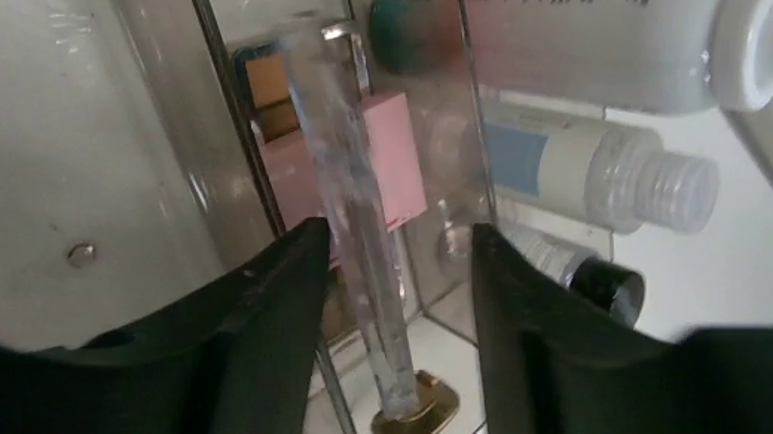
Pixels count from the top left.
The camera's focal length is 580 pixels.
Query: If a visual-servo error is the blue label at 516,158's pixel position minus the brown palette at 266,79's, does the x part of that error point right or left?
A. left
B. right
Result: B. right
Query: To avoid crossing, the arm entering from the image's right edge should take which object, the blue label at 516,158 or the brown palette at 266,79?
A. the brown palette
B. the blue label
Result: B. the blue label
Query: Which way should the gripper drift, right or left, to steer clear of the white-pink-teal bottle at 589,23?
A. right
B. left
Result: B. left
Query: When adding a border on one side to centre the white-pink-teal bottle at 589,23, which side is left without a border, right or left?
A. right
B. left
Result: B. left
